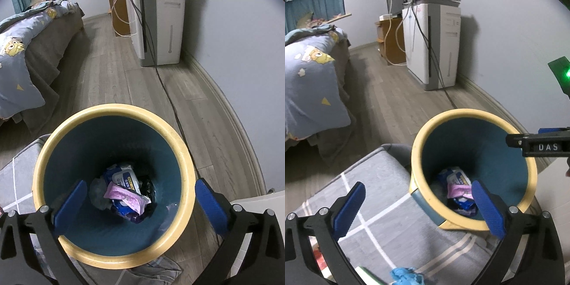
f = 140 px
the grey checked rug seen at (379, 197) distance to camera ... 0.210 metres
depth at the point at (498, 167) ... 0.347 metres
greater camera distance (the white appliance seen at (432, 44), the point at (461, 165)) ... the white appliance seen at (432, 44)
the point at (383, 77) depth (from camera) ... 0.980 metres
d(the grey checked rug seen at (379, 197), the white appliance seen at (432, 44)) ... 0.741 metres
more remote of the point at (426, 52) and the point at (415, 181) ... the point at (426, 52)
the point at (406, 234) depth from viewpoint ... 0.174 metres
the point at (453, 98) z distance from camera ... 0.782 metres
